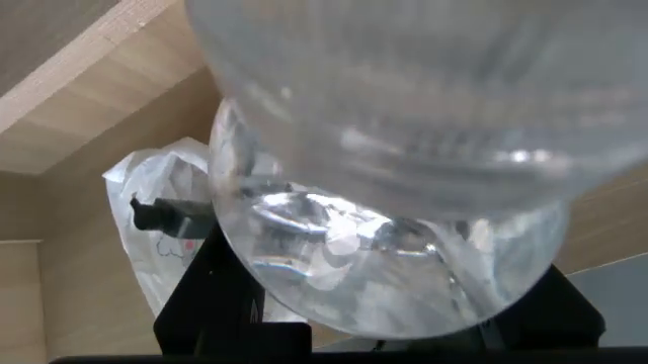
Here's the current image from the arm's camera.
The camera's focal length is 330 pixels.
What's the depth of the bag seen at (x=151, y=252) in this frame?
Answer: Roughly 19.5 inches.
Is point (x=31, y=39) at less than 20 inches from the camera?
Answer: Yep.
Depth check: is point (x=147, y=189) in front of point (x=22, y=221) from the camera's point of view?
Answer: Yep.
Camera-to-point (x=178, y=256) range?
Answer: Roughly 20.1 inches.
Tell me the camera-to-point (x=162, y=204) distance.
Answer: Roughly 16.5 inches.
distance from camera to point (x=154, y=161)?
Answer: Roughly 16.3 inches.
